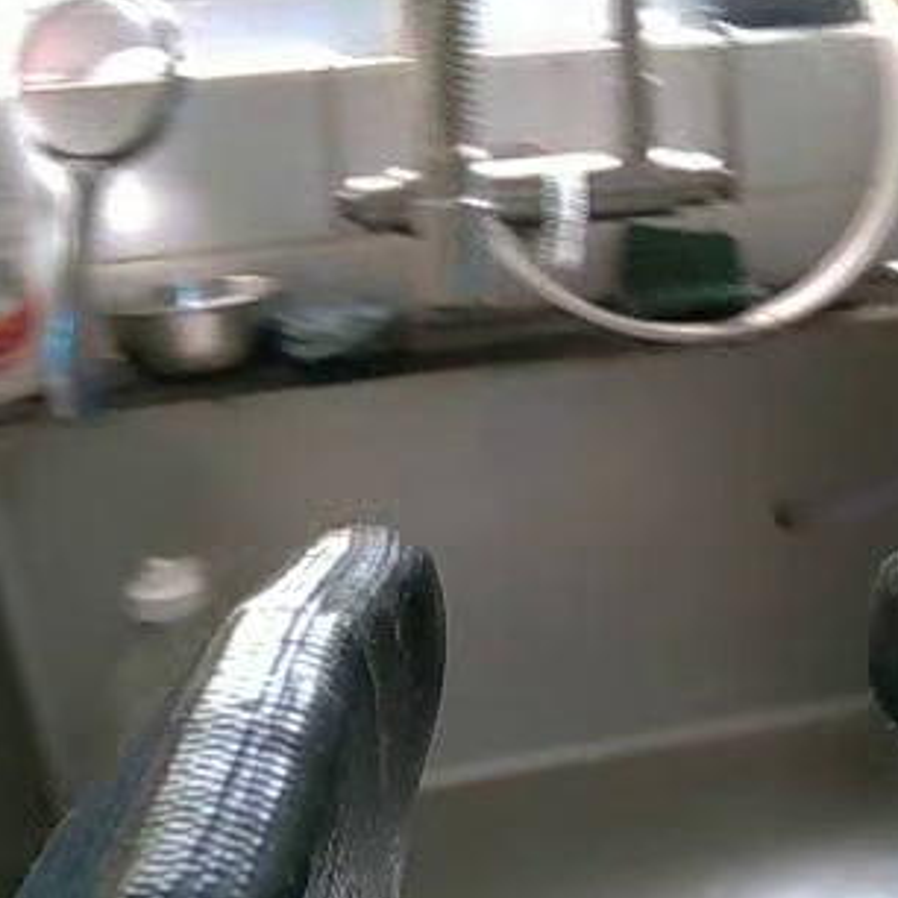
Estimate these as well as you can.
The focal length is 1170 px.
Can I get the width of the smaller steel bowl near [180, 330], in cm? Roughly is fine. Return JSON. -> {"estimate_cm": 6}
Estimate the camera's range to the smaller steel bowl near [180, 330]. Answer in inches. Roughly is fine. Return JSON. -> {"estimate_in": 20}
